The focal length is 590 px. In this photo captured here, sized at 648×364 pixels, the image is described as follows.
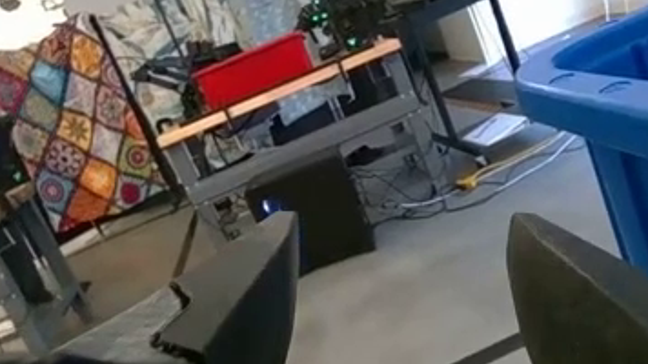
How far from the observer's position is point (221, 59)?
3.042 metres

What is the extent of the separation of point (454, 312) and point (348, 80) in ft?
4.474

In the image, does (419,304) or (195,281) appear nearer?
(195,281)

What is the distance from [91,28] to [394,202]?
131.78 inches

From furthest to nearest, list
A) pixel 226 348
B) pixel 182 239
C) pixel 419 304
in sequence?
pixel 182 239 > pixel 419 304 > pixel 226 348

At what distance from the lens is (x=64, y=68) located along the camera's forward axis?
16.728 ft

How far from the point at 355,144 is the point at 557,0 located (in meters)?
3.246

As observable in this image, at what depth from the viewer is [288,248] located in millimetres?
92

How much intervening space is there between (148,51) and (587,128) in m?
5.328

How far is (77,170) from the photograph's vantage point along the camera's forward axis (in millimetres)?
5308

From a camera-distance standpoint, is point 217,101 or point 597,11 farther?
point 597,11

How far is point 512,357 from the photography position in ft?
5.788

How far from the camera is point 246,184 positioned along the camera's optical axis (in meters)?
2.909

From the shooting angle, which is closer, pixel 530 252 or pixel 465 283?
pixel 530 252

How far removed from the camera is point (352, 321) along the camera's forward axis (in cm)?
231.7

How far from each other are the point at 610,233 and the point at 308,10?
2.055 metres

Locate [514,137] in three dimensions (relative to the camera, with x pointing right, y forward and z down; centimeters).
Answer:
(106.9, 324.4, -25.2)

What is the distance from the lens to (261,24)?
5305 millimetres

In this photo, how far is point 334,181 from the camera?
274.3cm

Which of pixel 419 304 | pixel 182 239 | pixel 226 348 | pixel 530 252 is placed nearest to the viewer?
pixel 226 348

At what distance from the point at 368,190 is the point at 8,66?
372.4cm

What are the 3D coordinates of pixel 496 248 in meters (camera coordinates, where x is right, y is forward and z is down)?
(0.700, 2.385, 0.267)

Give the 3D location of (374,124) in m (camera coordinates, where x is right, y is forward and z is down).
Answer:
(0.259, 3.006, -0.297)
